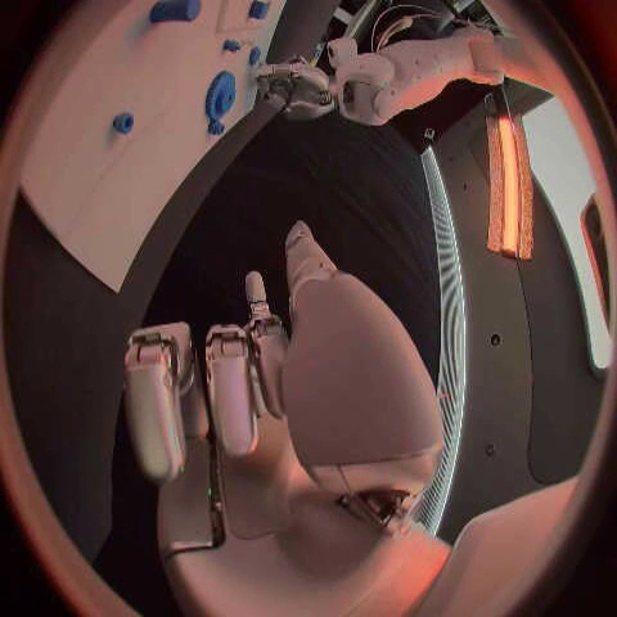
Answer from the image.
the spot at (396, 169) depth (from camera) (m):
1.41
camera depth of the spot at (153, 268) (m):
0.23
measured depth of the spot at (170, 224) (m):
0.23
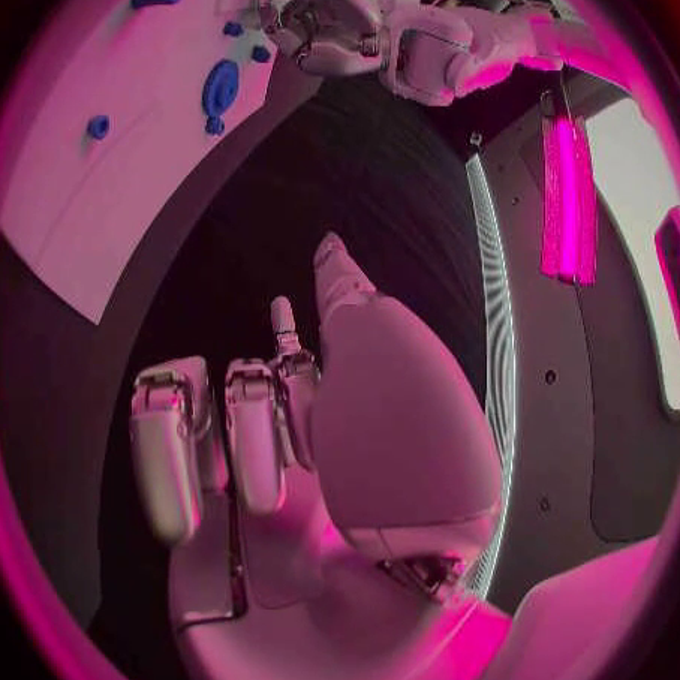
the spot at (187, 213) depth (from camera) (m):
0.25
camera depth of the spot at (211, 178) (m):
0.27
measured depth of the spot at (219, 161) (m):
0.26
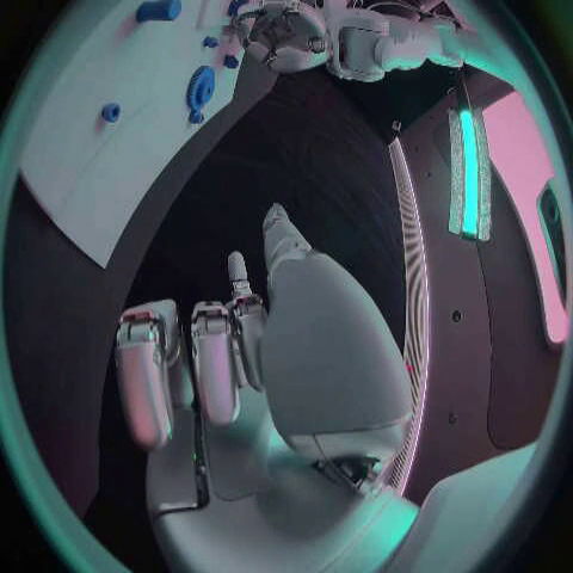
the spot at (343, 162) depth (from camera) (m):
1.17
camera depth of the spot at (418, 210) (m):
1.42
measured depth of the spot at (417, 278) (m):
1.29
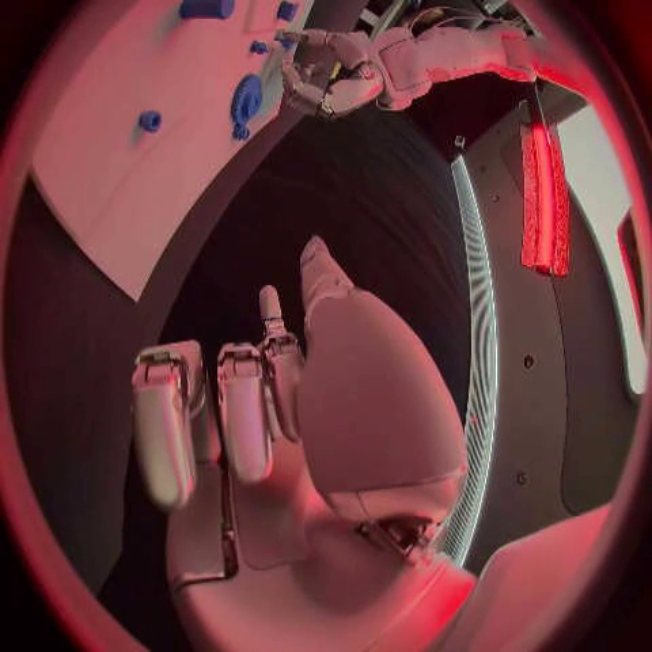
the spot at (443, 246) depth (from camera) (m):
1.27
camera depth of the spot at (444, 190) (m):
1.57
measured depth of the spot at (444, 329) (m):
1.09
